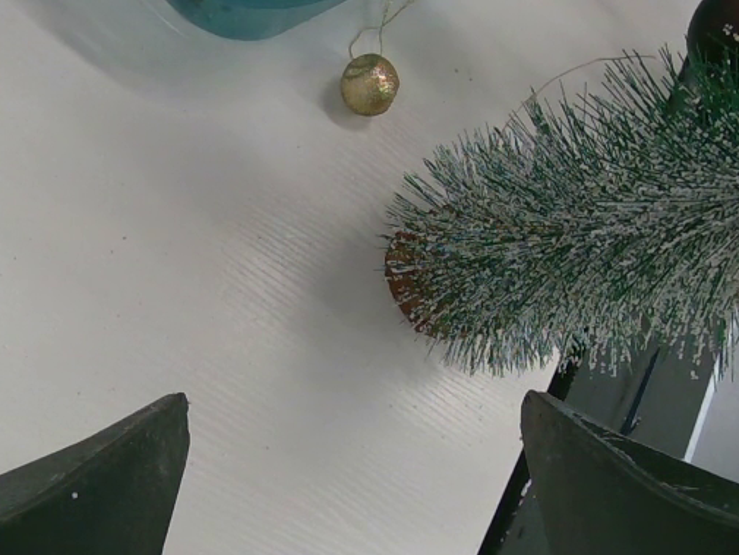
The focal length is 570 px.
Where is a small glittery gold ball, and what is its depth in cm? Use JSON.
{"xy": [370, 84], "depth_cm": 35.5}
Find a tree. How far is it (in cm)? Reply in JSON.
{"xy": [653, 208], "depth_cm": 19.7}
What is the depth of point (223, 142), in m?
0.345
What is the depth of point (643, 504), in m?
0.086
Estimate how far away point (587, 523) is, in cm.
10.7
